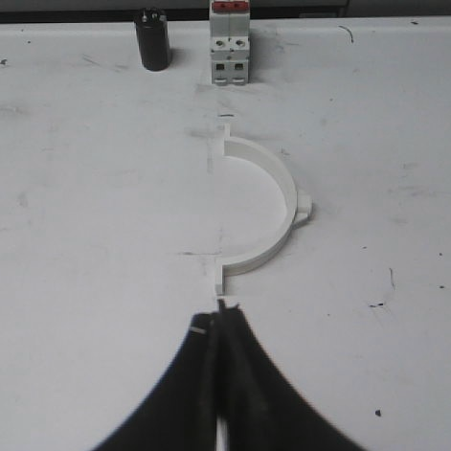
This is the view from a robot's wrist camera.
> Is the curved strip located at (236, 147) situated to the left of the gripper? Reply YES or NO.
NO
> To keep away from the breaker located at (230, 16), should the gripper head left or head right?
left
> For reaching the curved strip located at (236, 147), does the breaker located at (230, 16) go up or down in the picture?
down
